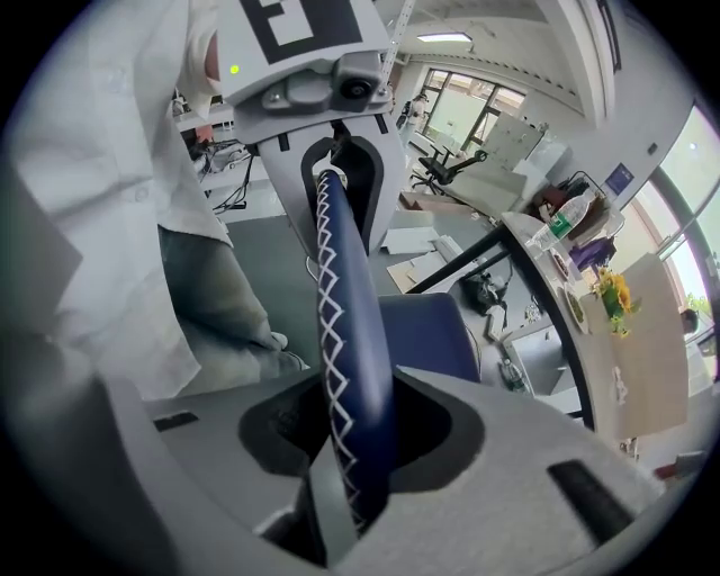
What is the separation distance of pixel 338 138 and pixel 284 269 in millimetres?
985

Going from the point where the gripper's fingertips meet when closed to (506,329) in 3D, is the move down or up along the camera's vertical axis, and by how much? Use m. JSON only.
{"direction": "down", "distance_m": 0.339}

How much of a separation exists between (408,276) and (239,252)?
45.20 inches

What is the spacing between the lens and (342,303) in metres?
0.068

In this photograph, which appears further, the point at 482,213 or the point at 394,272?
the point at 482,213

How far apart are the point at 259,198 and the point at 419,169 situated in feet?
10.589

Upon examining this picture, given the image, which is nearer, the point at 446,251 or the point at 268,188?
the point at 268,188

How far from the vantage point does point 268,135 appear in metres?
0.079

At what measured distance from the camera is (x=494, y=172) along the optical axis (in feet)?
7.274

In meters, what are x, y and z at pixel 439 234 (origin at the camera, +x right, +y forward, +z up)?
(0.740, 1.513, 0.460)

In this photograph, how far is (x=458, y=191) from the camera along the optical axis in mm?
2682

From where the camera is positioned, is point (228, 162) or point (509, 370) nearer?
point (228, 162)

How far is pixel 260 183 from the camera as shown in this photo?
971 millimetres

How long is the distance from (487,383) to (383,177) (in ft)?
4.462

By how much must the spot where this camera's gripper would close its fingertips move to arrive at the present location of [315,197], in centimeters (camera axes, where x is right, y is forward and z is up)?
(-2.6, 0.5, 11.4)

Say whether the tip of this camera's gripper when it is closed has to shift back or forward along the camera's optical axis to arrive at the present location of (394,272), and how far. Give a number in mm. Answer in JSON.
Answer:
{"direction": "forward", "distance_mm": 1028}

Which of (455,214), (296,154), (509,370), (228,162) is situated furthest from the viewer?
(455,214)

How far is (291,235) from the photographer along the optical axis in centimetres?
111.7

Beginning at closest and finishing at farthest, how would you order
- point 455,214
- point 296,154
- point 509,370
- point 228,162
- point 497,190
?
point 296,154 → point 228,162 → point 509,370 → point 455,214 → point 497,190

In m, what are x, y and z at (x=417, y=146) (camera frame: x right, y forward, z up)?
(1.606, 3.985, 3.898)

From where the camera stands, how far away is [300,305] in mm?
902

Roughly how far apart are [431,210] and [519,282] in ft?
4.420

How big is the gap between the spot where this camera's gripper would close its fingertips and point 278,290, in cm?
92.9

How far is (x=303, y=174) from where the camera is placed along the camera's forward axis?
0.099 meters

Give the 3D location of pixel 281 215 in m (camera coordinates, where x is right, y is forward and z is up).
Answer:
(-0.618, 1.191, 0.518)

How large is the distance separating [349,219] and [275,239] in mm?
1171

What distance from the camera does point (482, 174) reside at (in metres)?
2.387
